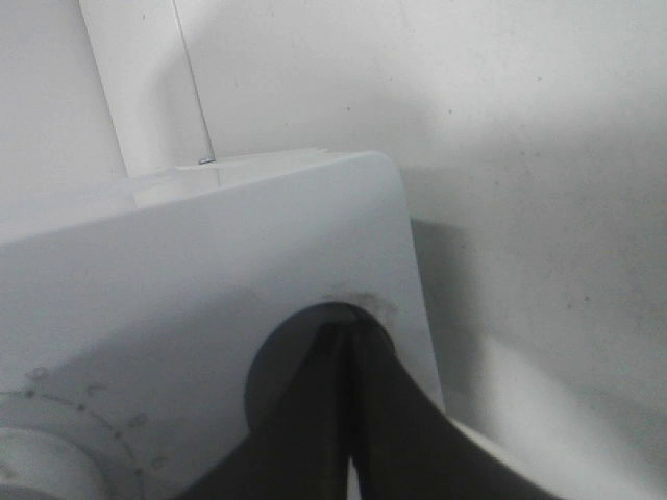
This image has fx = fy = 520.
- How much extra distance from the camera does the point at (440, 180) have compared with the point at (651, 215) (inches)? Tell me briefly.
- Something like 1.9 inches.
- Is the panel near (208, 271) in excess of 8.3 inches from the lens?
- no
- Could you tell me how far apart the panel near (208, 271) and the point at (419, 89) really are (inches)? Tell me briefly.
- Estimated: 2.8 inches.
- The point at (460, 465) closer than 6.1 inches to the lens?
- yes
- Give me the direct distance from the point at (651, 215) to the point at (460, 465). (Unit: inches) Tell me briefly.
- 2.0 inches or so.
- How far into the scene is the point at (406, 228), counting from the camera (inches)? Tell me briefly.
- The depth is 4.6 inches.
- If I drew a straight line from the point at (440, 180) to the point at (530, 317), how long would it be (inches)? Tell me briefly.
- 1.5 inches
